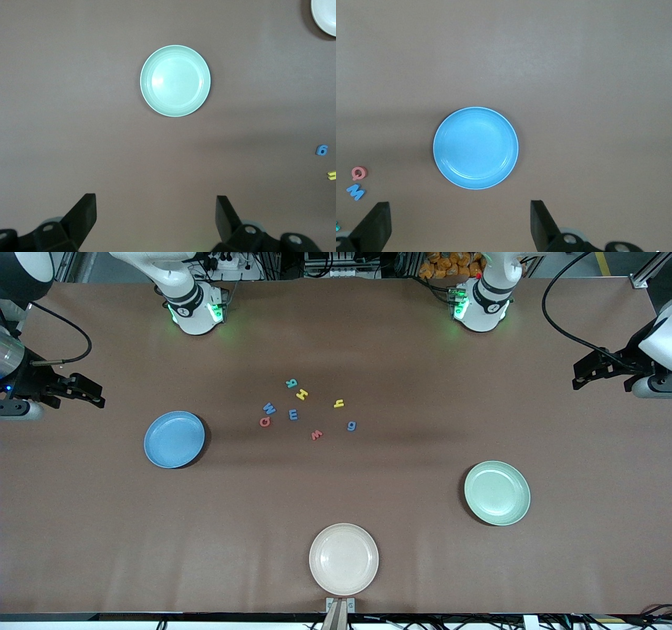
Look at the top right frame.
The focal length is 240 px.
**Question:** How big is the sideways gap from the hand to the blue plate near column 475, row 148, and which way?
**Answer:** right: 1 centimetre

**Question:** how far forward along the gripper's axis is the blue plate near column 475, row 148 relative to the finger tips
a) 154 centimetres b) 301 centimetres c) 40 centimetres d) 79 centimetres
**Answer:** c) 40 centimetres

